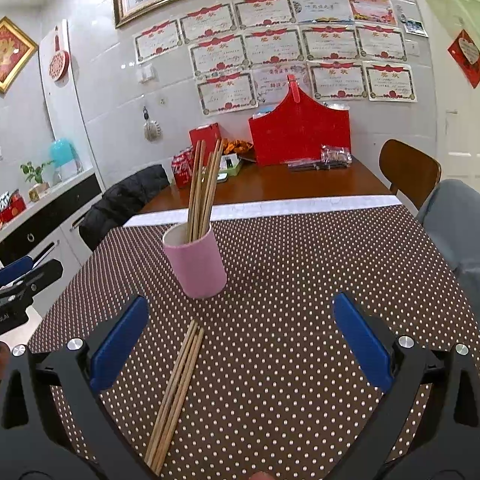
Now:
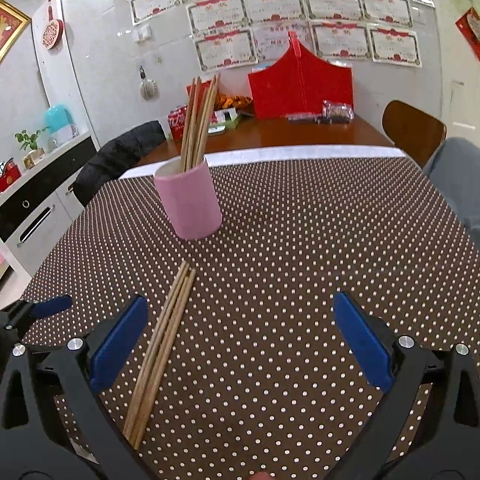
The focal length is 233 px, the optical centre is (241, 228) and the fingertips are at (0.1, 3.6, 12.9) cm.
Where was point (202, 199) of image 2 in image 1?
[208, 264]
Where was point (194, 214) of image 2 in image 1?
[201, 277]
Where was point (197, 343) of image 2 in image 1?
[208, 395]
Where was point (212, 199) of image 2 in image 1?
[217, 262]
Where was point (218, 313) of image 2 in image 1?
[225, 369]
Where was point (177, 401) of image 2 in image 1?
[191, 442]
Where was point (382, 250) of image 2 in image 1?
[377, 303]
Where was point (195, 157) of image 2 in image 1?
[201, 225]
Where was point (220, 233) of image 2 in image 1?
[225, 293]
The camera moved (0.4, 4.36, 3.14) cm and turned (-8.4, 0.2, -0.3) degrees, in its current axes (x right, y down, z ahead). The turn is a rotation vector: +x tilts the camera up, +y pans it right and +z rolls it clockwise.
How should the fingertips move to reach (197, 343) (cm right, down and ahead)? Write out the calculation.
Same point in image 1: (208, 395)
Lens distortion: too large to triangulate
Depth ≈ 21.8 cm
Right of the camera ≈ -4.5 cm
Down from the camera ≈ 12.0 cm
Offset = (right, down, depth) - fingertips = (-4.5, 12.0, 21.8) - (0.1, 3.6, 12.9) = (-4.6, 8.4, 8.9) cm
Would the fingertips close on that exact spot? no
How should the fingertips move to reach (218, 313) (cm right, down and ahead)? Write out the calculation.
Same point in image 1: (225, 369)
Lens distortion: too large to triangulate
Depth ≈ 24.4 cm
Right of the camera ≈ -2.5 cm
Down from the camera ≈ 9.3 cm
Offset = (right, down, depth) - fingertips = (-2.5, 9.3, 24.4) - (0.1, 3.6, 12.9) = (-2.6, 5.7, 11.5) cm
Would the fingertips close on that exact spot? no
